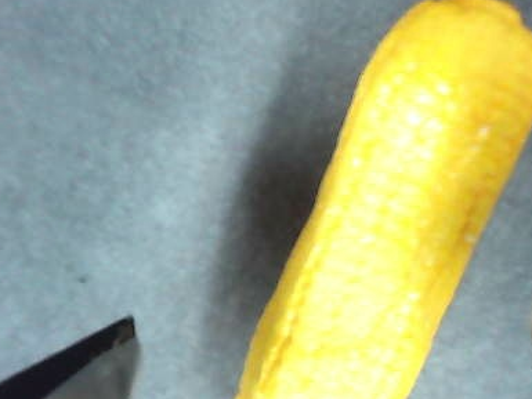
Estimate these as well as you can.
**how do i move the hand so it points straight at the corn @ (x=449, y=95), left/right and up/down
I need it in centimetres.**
right by 2; up by 5

